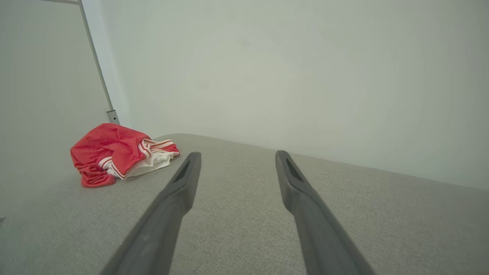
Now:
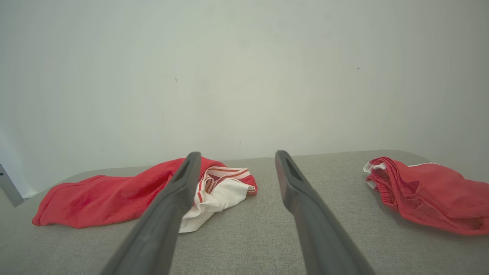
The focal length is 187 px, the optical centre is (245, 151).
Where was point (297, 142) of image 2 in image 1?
[432, 154]
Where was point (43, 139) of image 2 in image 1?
[149, 95]
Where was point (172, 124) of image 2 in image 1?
[269, 100]
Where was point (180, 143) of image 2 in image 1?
[272, 123]
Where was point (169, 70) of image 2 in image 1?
[281, 37]
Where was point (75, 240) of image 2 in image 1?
hidden
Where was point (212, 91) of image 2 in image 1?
[328, 67]
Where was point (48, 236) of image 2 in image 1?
[144, 195]
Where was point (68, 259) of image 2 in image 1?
hidden
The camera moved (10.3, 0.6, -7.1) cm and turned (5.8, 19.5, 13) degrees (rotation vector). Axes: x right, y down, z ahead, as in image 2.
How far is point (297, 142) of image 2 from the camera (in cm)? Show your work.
Same point in image 1: (432, 154)
Lens distortion: too large to triangulate
Depth ≈ 64.6 cm
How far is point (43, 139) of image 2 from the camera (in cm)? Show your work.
Same point in image 1: (149, 95)
Lens distortion: too large to triangulate
Depth ≈ 80.8 cm
